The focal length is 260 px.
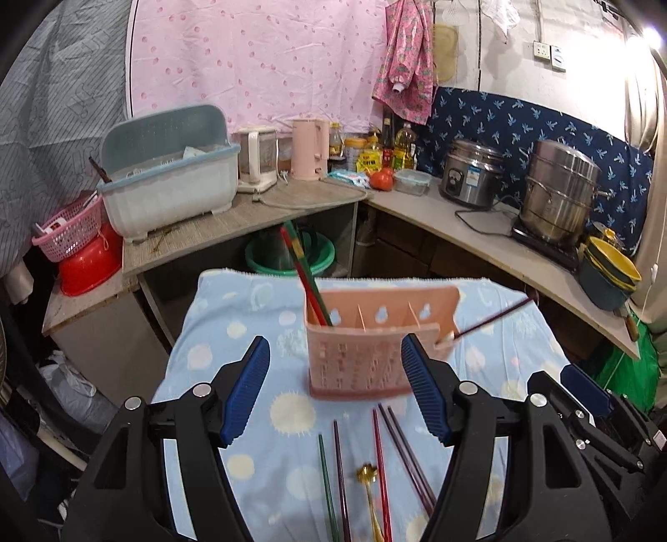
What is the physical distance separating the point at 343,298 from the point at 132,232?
0.582 m

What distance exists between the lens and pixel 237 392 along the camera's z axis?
7.6 centimetres

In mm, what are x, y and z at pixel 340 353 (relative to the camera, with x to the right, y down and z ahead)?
(7, 88, 262)

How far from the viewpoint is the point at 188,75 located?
55.0cm

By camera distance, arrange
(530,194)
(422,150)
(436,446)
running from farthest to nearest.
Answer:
(422,150), (530,194), (436,446)

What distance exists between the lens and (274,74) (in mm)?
748

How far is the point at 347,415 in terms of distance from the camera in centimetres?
29.9

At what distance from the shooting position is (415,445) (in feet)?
0.854

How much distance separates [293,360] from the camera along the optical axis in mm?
368

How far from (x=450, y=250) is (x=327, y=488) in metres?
0.762

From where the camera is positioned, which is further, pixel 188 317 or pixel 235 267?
pixel 235 267

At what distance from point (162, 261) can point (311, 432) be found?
471mm

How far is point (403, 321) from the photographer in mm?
323

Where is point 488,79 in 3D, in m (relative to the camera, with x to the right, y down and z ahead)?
(0.776, -0.961, 0.842)

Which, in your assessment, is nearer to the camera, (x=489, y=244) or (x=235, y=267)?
(x=489, y=244)

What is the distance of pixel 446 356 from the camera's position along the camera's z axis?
11.64 inches

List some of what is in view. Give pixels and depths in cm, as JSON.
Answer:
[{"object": "blue dotted cloth", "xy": [233, 334], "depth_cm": 39.5}, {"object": "L-shaped counter", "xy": [480, 237], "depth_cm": 70.3}, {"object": "rice cooker", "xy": [471, 174], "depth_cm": 83.1}, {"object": "red chopstick", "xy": [382, 466], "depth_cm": 23.8}, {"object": "green chopstick", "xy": [327, 484], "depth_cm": 21.9}, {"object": "pink slotted utensil holder", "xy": [367, 355], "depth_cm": 26.3}]

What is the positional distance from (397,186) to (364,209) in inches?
6.63
